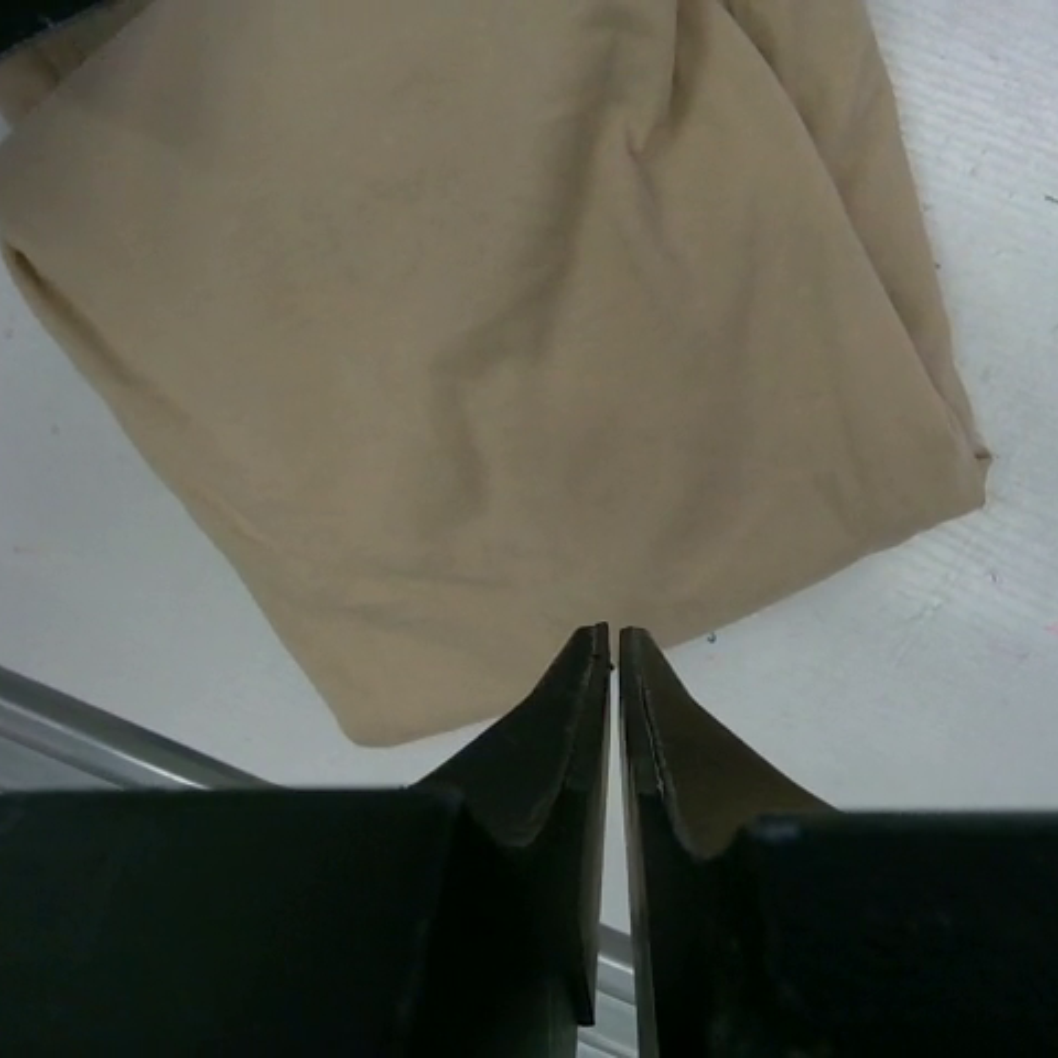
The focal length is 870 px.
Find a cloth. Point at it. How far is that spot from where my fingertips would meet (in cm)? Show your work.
Where the fingertips would meet: at (611, 647), depth ≈ 14.9 cm
Cloth: at (516, 320), depth ≈ 20.2 cm
Ahead = object depth - fingertip depth = 20.2 - 14.9 = 5.3 cm
Right of the fingertips ≈ -2.2 cm
Down from the fingertips ≈ -7.0 cm
Straight-line distance = sqrt(ahead^2 + right^2 + down^2) = sqrt(5.3^2 + (-2.2)^2 + (-7.0)^2) = 9.1 cm
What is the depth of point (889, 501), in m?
0.209
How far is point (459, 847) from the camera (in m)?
0.035
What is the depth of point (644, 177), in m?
0.186
